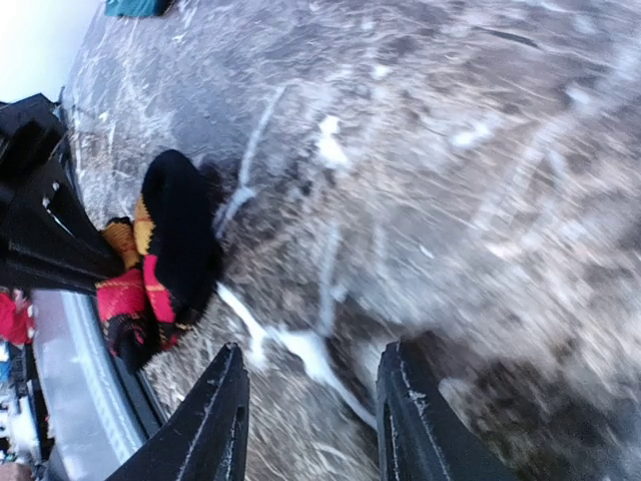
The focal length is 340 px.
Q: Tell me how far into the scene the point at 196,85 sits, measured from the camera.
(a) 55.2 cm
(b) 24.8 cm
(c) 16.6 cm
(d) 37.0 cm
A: (c) 16.6 cm
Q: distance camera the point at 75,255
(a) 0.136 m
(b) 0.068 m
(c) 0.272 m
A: (a) 0.136 m
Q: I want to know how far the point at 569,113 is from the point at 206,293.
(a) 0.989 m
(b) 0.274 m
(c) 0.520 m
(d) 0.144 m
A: (d) 0.144 m
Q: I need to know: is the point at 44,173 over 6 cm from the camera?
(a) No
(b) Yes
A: (b) Yes
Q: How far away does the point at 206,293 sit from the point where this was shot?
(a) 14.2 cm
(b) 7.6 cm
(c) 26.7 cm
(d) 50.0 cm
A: (a) 14.2 cm
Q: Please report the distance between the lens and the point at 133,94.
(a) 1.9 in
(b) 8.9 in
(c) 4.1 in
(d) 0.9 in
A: (b) 8.9 in
